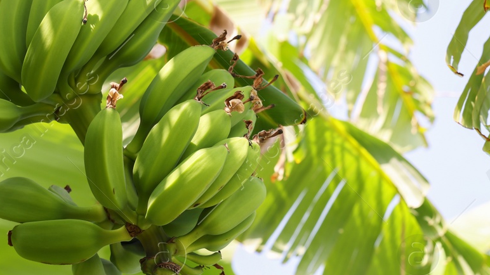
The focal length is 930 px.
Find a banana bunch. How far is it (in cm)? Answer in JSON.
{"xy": [149, 178], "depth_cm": 92.9}
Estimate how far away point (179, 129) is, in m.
0.946
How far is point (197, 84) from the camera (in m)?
1.078
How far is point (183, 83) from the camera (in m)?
1.047
